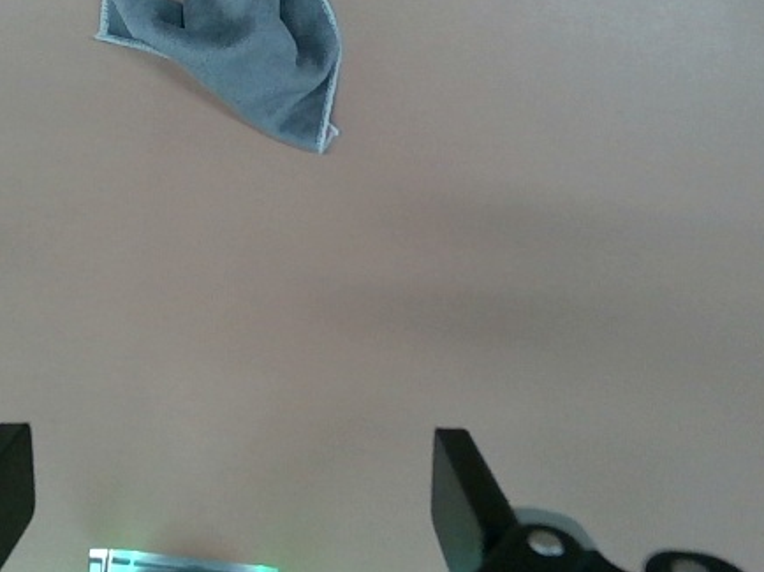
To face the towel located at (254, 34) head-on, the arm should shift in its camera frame up.
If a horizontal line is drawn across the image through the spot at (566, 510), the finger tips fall above it.
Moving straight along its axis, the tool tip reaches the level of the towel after 0.36 metres.
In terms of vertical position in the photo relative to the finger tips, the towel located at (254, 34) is further up.
